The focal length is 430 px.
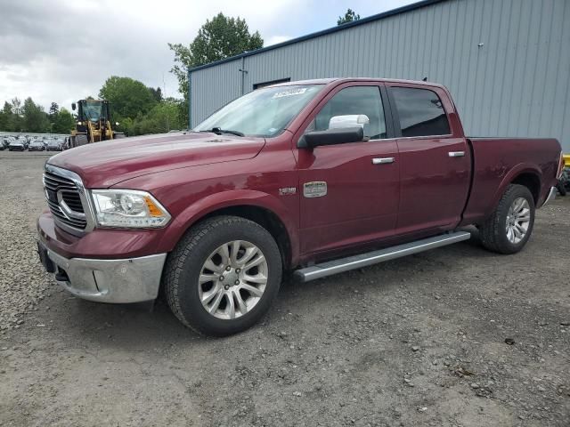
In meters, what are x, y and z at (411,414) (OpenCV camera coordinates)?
(0.65, 1.04, 2.21)

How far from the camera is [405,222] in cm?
396

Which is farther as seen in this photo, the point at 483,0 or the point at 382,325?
the point at 483,0

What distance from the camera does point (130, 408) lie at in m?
2.24

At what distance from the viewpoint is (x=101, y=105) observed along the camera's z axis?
26.5 meters

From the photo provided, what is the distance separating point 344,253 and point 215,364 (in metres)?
1.48

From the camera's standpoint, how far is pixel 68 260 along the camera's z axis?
269 cm

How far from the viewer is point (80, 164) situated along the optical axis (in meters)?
2.79

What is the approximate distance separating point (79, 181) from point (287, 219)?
140 cm

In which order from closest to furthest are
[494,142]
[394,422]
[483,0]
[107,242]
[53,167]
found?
[394,422], [107,242], [53,167], [494,142], [483,0]

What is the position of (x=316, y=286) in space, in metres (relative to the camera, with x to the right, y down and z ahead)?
(0.30, 0.68, 4.01)

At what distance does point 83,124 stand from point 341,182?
25.7 metres

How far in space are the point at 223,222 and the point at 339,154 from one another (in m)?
1.13

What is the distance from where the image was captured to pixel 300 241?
328 centimetres

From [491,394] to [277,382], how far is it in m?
1.19

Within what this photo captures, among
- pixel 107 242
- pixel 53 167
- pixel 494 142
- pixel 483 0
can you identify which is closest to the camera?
pixel 107 242

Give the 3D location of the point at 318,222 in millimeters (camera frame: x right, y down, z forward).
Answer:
(260, 73, 3332)

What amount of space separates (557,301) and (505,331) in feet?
3.04

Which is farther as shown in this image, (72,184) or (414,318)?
(414,318)

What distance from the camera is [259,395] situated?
2.37m

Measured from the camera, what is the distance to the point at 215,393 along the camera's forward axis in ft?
7.85

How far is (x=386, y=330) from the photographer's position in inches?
123

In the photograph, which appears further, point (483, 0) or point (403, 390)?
point (483, 0)
